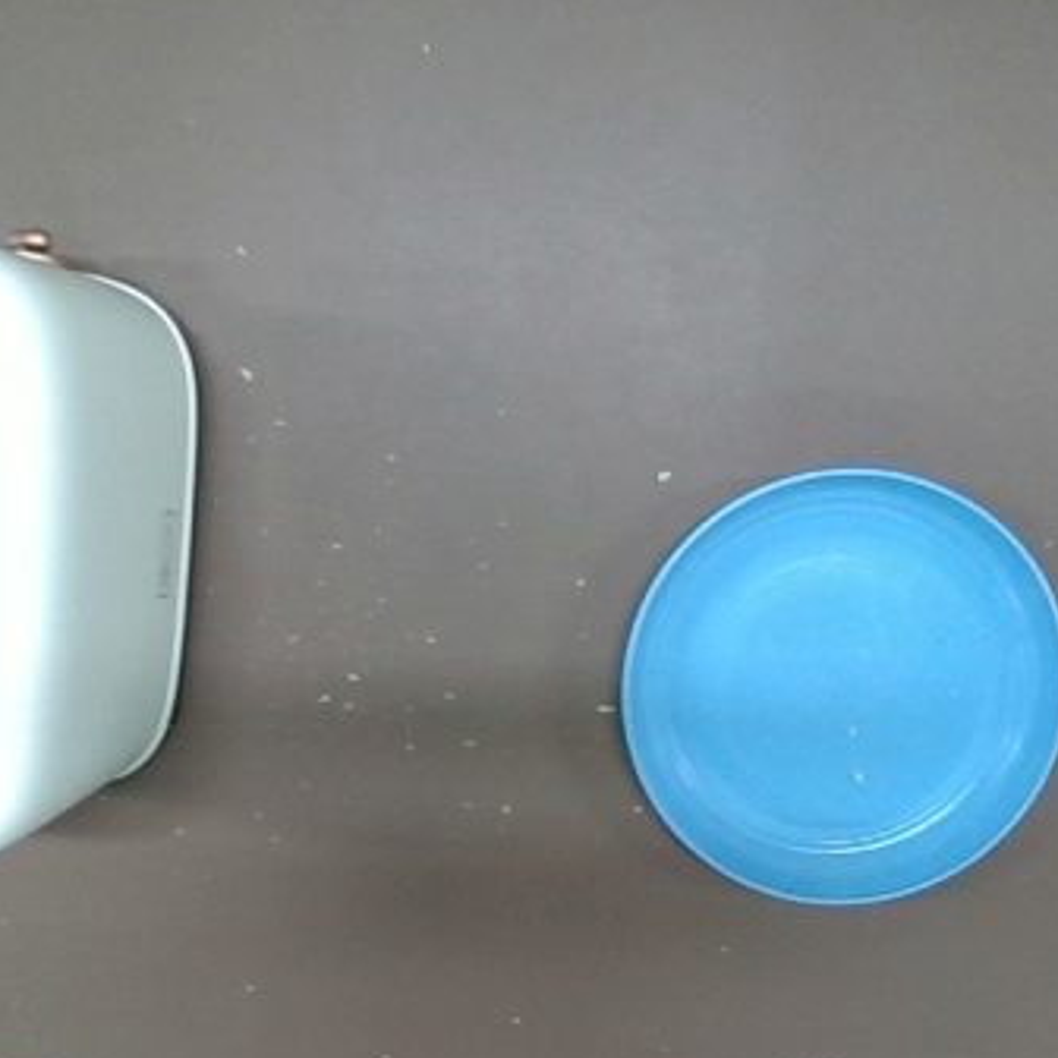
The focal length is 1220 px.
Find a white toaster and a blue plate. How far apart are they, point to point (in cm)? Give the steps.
White toaster: pixel (1, 395), depth ~ 40.2 cm
Blue plate: pixel (848, 653), depth ~ 55.8 cm
Difference across the image ~ 33.5 cm
Depth difference = 55.8 - 40.2 = 15.6 cm
Straight-line distance = sqrt(difference across the image**2 + depth difference**2) = sqrt(33.5**2 + 15.6**2) = 37.0 cm
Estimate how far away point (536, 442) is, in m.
0.56
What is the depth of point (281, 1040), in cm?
60.6
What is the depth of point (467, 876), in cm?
58.9
